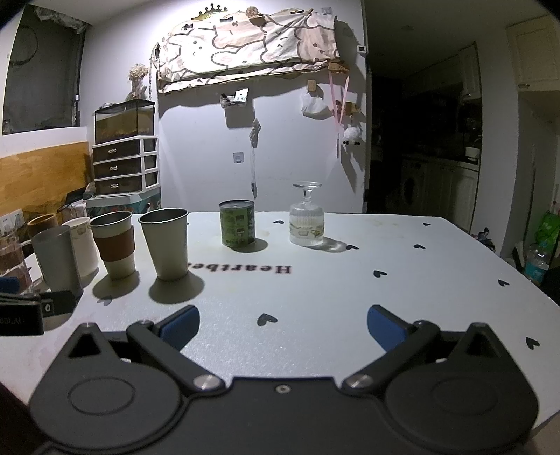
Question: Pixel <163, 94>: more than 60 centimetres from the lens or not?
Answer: yes

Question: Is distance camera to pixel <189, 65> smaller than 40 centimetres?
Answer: no

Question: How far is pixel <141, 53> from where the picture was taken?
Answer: 100.0 centimetres

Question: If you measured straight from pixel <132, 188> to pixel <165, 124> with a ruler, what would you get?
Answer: 39.1 centimetres

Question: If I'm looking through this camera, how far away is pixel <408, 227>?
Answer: 62.6 centimetres

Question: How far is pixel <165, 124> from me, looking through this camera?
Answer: 117.8 centimetres

